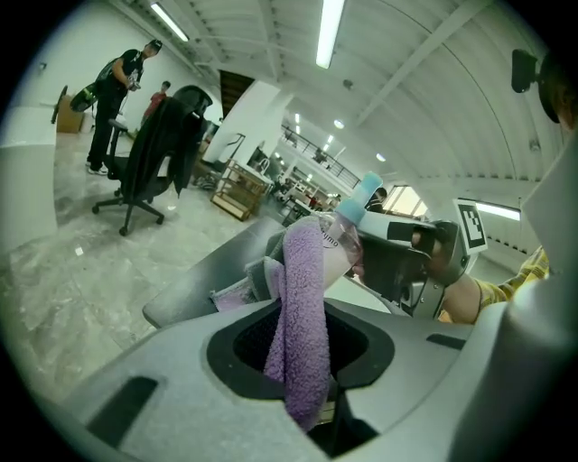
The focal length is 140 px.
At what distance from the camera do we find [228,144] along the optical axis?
108.43 inches

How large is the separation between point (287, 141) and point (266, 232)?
6.24 metres

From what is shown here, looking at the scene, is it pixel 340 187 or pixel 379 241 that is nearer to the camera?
pixel 379 241

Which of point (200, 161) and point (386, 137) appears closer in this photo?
point (386, 137)

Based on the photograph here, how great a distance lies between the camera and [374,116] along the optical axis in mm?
1856

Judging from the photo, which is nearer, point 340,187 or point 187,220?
point 187,220

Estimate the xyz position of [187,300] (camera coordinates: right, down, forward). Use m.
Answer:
(-0.109, 0.070, 0.110)

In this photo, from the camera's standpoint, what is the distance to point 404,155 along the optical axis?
7.293 feet

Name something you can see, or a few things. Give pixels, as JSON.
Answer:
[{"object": "purple terry cloth", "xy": [302, 272]}]

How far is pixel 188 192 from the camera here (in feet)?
5.96

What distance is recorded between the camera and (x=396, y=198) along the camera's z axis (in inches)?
236.54

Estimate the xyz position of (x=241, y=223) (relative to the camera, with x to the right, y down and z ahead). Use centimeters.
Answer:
(-84.8, -13.0, 211.6)

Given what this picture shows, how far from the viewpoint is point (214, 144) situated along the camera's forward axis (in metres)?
2.56

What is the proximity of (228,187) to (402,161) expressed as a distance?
12.169 ft

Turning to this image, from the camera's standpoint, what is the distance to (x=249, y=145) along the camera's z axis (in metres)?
2.40

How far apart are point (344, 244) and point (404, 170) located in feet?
11.84

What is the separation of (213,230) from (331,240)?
171.7cm

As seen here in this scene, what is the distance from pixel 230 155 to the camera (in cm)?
273.7
